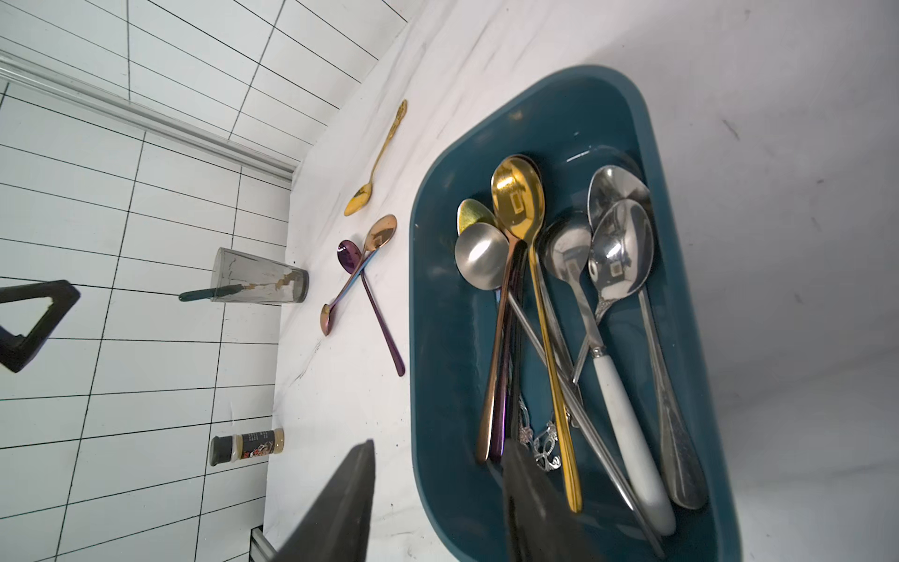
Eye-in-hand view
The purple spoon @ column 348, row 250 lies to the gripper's left.
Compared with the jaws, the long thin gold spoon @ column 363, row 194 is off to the left.
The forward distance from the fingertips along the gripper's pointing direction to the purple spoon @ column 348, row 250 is 13.4 inches.
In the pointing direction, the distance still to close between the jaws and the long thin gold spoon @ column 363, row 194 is 15.2 inches.
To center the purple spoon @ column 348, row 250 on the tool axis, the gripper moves 4.9 inches to the left and 2.8 inches down.
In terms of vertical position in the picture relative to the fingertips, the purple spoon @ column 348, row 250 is further up.
